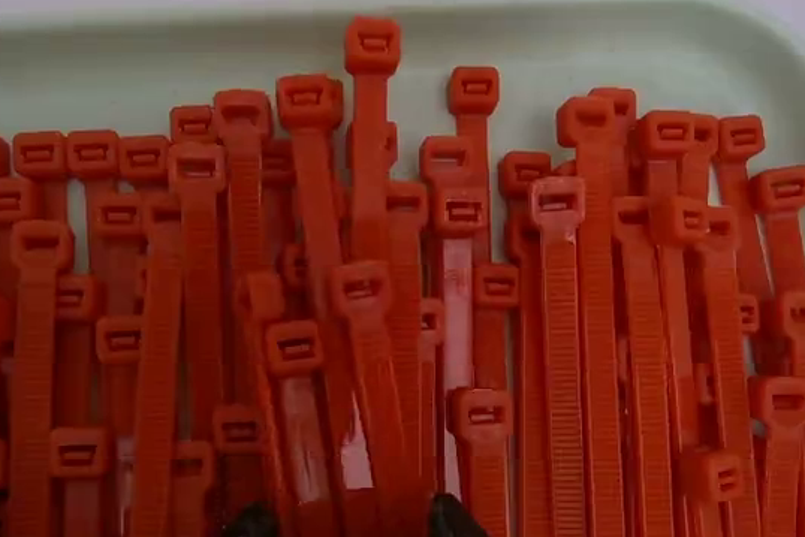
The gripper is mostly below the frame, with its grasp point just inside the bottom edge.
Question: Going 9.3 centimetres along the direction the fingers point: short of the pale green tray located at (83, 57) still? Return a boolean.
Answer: False

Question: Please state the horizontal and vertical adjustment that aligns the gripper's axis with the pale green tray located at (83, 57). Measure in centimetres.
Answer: Left 5.0 centimetres and up 6.9 centimetres.

